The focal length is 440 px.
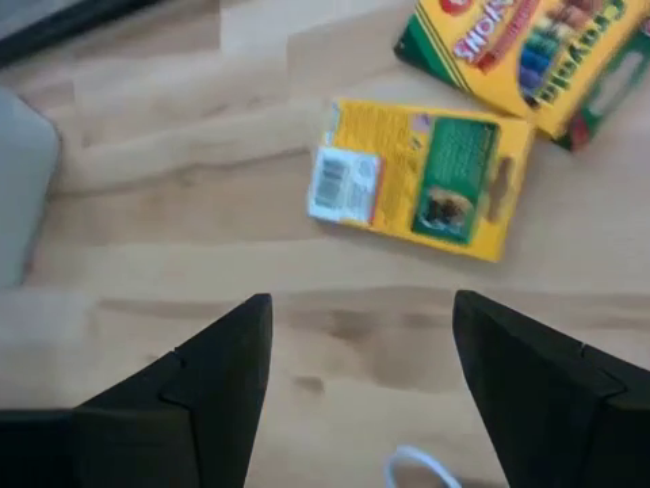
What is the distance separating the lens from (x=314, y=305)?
28.1cm

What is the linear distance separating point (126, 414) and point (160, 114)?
1.106ft

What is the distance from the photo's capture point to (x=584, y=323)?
20.9cm

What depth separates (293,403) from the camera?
11.45 inches

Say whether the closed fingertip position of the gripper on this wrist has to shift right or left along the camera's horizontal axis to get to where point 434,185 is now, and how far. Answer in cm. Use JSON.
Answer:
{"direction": "right", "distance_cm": 4.5}

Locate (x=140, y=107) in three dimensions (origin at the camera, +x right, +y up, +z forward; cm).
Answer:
(-14.7, 10.8, 35.3)

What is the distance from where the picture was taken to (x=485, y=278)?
0.754 feet

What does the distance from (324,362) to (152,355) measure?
0.16 meters

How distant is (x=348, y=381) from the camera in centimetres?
27.1

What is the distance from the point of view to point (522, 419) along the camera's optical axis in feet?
0.25

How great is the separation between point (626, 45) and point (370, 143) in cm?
12.5

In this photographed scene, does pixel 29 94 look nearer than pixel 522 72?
No

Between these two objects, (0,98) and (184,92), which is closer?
(184,92)

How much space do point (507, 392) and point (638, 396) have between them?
2.6cm

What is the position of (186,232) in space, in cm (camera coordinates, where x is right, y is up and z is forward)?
(-10.4, 0.9, 33.2)

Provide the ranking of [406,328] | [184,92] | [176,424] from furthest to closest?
[184,92], [406,328], [176,424]

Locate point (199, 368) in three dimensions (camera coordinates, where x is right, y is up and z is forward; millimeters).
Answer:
(-19, -19, 69)

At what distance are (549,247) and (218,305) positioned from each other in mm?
218

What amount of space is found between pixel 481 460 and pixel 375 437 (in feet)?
0.20

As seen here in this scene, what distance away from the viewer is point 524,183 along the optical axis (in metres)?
0.22

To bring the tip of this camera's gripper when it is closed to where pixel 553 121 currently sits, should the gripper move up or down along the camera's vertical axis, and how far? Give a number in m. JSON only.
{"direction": "up", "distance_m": 0.075}

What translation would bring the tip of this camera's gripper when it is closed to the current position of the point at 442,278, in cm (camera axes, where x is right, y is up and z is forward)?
(5.2, -0.1, 13.2)

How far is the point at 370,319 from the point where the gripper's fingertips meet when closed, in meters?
0.16

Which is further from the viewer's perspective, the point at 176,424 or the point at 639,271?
the point at 639,271

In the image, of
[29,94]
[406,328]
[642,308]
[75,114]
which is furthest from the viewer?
[29,94]

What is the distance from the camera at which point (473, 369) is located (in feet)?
0.31

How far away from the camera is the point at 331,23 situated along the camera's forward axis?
0.880 ft
